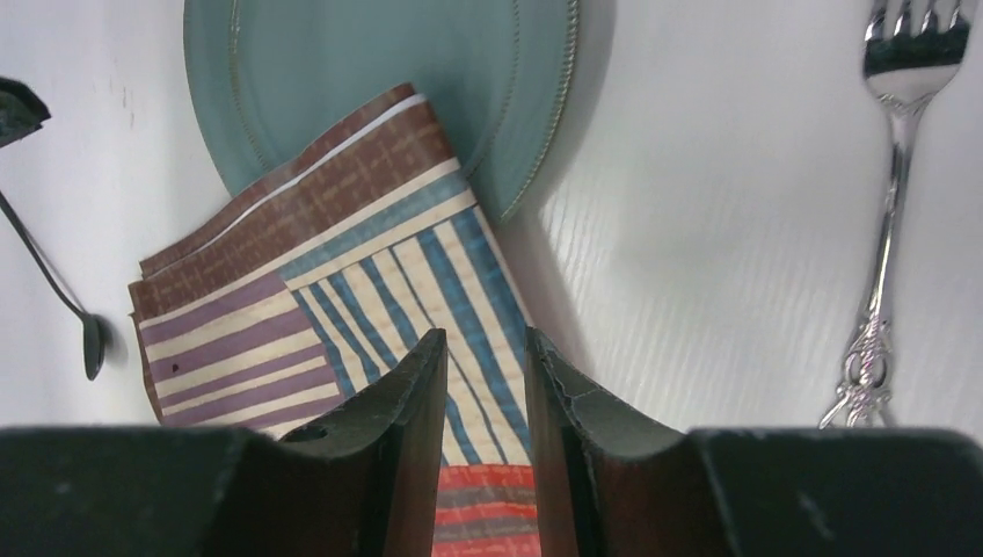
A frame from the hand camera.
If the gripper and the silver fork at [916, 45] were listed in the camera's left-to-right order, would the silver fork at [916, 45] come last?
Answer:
yes
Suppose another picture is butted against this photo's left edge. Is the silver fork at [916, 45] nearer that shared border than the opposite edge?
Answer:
no
